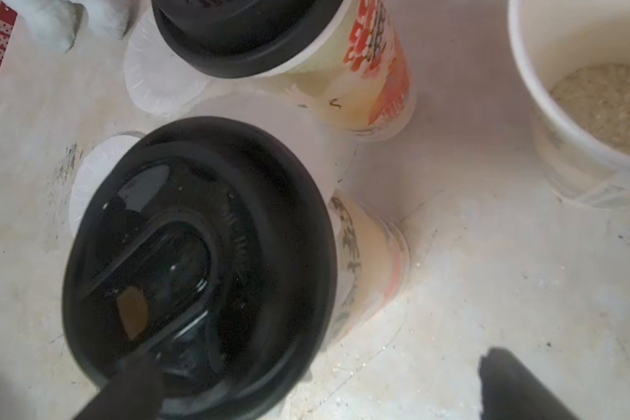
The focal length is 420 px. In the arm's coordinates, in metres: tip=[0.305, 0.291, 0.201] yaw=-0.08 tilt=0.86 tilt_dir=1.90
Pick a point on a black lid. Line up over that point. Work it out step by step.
Black lid: at (198, 269)
Where the gripper would land: (445, 330)
Gap right in the picture ≈ -0.040 m
Gap up in the picture ≈ 0.026 m
Picture right, in the arm's axes = (cos(yaw), sin(yaw)) = (cos(-0.08), sin(-0.08)) = (0.997, -0.080)
Picture up, in the arm's axes = (-sin(yaw), cos(yaw)) = (0.080, 0.997)
Move = gap right × picture right + gap up × picture up = -0.040 × (0.997, -0.080) + 0.026 × (0.080, 0.997) = (-0.038, 0.029) m
Target = tip + move = (0.305, 0.291) + (-0.038, 0.029) = (0.267, 0.320) m
Length of the move = √((-0.038)² + 0.029²) = 0.048 m
Lined up before the move (within 0.02 m)? 0.048 ≥ 0.02, so no
